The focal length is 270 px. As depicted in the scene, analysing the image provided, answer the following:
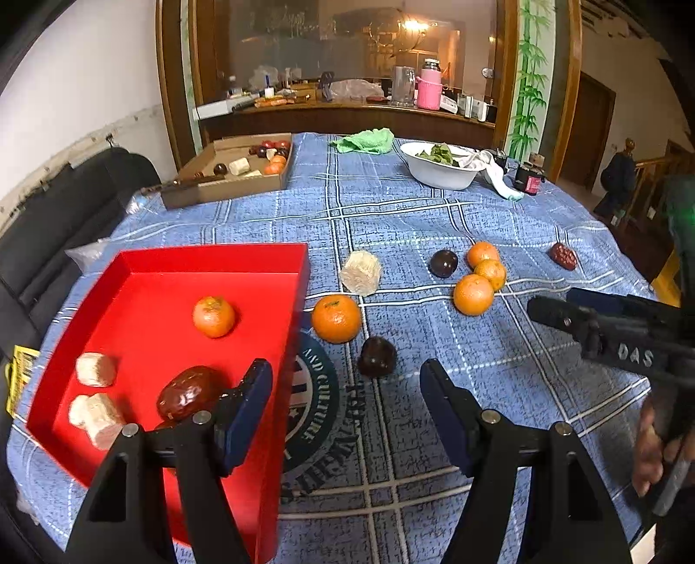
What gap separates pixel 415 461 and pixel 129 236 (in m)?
0.439

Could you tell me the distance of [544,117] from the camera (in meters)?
0.648

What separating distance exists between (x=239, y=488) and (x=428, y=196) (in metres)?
0.402

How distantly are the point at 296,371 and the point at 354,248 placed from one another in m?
0.151

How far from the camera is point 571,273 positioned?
259mm

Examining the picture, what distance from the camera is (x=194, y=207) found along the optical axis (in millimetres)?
340

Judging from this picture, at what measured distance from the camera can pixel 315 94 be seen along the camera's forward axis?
82.3 cm

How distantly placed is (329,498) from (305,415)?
0.056 meters

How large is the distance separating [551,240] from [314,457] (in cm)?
38.3

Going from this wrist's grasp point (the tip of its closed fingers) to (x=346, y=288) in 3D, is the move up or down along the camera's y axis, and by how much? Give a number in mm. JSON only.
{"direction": "up", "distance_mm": 39}

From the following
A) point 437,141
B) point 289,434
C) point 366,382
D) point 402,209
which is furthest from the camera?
point 437,141

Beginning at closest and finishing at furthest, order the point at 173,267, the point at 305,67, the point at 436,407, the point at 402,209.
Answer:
1. the point at 436,407
2. the point at 173,267
3. the point at 402,209
4. the point at 305,67

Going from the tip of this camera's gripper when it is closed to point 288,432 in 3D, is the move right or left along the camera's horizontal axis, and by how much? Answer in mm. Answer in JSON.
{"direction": "left", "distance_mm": 36}

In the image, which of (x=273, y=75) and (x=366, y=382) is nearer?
(x=366, y=382)

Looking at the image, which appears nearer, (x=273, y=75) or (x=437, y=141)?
(x=437, y=141)

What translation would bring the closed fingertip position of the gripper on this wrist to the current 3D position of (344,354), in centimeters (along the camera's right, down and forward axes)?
(-0.2, 0.9, 5.7)

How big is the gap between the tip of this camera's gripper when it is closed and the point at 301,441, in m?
0.063

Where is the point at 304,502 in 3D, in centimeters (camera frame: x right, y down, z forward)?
(-2.4, 11.8, 11.5)

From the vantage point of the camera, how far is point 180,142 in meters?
1.037

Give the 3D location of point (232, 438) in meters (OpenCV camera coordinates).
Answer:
(-0.034, 0.044, 0.066)

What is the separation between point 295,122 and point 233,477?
38.90 inches

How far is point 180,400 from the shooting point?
13.0 cm

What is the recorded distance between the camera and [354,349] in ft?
0.627

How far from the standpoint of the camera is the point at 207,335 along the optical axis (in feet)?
0.594

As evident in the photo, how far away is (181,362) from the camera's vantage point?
174mm

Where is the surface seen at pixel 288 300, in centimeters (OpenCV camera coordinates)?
(-4.9, 0.7, 22.2)

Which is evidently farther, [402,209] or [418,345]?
[402,209]
